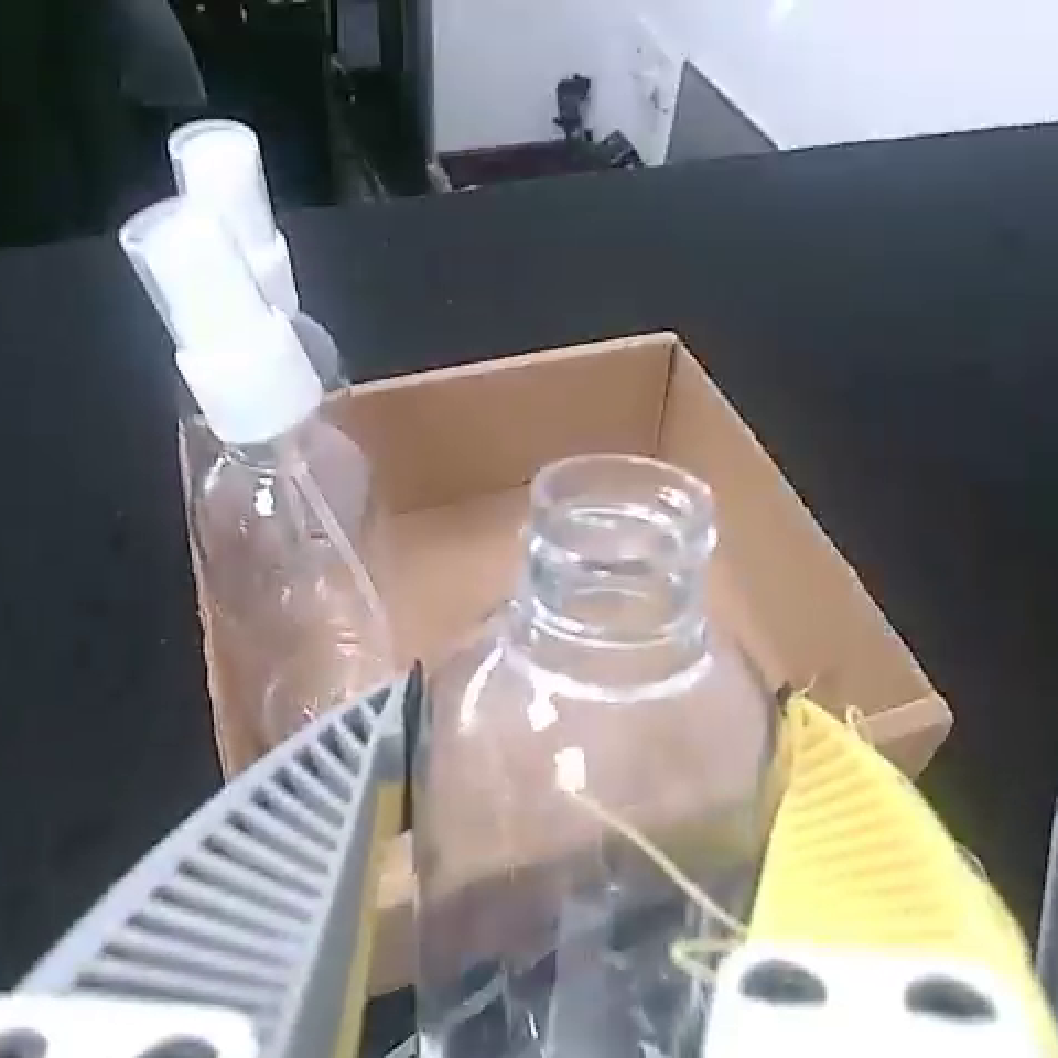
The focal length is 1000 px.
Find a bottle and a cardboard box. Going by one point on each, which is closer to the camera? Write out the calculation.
Bottle: at (598, 726), depth: about 10.3 cm
Cardboard box: at (457, 439), depth: about 38.6 cm
Compare the depths: 10.3 < 38.6
Closer: bottle
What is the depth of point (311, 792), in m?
0.10
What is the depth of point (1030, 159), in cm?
63.7
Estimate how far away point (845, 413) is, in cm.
44.9
